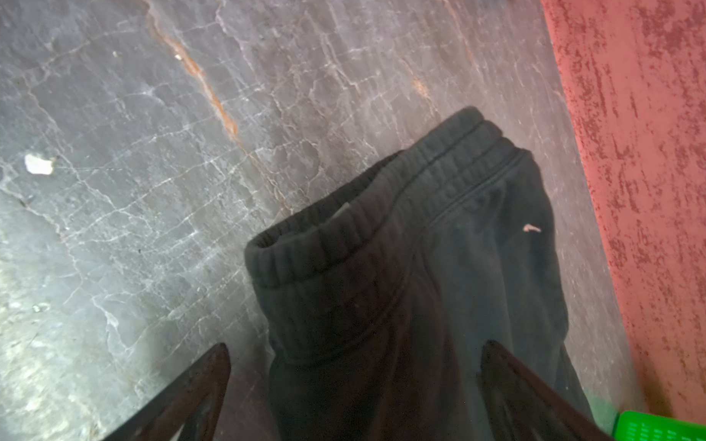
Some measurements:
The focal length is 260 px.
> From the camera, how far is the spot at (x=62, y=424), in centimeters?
10.1 centimeters.
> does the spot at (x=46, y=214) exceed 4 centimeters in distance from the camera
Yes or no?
Yes.
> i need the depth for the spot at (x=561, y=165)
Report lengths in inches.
15.0 inches.
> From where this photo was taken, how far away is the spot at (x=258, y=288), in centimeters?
10.0 centimeters.
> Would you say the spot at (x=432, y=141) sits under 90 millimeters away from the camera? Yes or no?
No.
